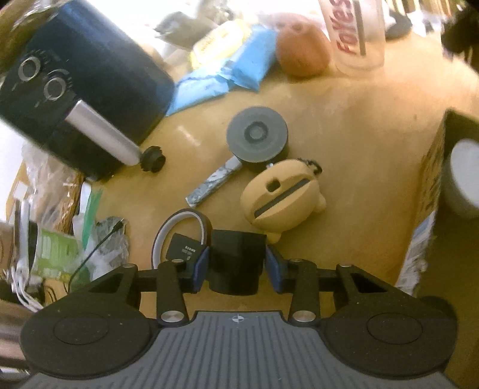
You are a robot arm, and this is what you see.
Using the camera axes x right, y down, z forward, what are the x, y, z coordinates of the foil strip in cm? (-2.5, -1.9, 24.4)
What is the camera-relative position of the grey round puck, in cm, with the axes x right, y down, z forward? (1.8, -5.8, 19.8)
